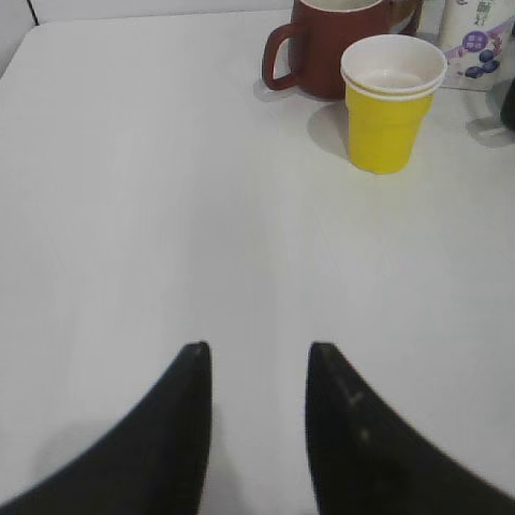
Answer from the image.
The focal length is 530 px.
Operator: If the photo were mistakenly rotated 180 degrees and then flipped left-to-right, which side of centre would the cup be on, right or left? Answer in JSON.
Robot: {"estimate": "right"}
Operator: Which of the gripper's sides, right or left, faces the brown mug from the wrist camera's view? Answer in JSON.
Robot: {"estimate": "right"}
